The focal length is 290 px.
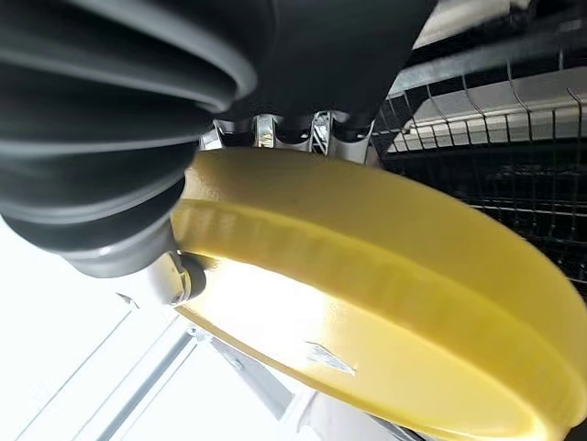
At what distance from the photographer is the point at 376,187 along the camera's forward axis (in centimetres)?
8.9

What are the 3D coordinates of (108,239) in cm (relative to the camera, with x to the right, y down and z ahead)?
(-3.4, 0.1, 5.7)

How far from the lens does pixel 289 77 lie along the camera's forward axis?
0.073m

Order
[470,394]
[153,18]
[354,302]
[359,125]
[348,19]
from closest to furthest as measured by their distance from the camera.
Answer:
[153,18]
[348,19]
[354,302]
[359,125]
[470,394]

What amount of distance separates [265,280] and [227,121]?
0.284ft

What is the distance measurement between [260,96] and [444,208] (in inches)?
2.51

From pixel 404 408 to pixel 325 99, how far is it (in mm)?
215

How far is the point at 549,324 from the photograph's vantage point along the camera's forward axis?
82 mm

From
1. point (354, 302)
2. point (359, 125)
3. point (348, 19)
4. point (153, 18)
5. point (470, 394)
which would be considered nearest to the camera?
point (153, 18)

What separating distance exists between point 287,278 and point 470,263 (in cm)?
5.0

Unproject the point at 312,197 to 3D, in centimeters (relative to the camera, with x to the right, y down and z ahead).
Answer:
(1.0, -1.2, 8.8)

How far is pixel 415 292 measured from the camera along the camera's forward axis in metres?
0.076

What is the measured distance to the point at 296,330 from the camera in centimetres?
20.2

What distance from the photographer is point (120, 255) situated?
0.065 meters

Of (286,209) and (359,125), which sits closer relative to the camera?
(286,209)

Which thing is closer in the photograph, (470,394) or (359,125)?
(359,125)

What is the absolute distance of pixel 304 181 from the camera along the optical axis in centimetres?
9.1

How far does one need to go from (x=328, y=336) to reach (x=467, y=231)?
123mm

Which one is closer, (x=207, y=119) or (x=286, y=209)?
(x=207, y=119)

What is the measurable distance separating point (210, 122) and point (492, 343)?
8.9cm

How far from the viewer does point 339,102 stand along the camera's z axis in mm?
87

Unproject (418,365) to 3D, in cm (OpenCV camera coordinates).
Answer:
(7.0, 6.5, 14.7)

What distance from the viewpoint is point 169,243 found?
0.080 m
